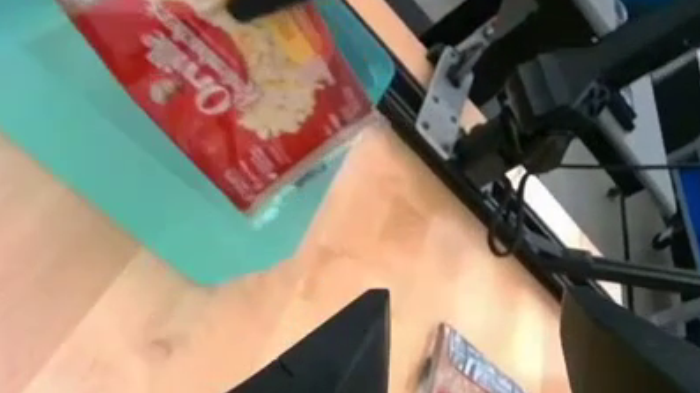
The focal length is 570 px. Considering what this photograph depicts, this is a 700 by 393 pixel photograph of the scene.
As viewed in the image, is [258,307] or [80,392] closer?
[80,392]

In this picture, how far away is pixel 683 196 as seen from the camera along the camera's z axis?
10.392 ft

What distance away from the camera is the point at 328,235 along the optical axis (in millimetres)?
440

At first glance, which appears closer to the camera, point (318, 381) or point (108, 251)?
point (318, 381)

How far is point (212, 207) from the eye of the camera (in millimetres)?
321

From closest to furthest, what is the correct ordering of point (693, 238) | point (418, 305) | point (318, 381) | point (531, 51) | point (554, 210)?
1. point (318, 381)
2. point (418, 305)
3. point (554, 210)
4. point (531, 51)
5. point (693, 238)

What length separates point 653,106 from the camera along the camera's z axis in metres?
1.155

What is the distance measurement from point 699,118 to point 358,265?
3889 millimetres

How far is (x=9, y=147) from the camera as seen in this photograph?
31.2 centimetres

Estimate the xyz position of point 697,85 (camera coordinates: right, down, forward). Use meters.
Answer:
(2.495, -0.805, 3.837)

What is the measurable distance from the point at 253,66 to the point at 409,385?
0.845ft

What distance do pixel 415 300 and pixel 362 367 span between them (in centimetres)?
40.4

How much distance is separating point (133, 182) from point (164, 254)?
45 millimetres

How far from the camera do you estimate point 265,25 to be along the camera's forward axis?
0.299 meters

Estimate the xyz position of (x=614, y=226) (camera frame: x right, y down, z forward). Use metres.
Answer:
(1.631, 0.184, 3.345)

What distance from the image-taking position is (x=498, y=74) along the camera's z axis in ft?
2.919

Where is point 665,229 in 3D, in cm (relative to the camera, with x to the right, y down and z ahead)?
(200.3, 21.1, 339.5)

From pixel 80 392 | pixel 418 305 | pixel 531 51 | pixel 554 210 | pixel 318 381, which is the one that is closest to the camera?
pixel 318 381

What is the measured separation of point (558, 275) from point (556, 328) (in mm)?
60

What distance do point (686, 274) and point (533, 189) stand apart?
0.715ft

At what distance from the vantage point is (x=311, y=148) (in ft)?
1.027

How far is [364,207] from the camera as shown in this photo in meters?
0.482

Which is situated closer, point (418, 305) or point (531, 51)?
point (418, 305)
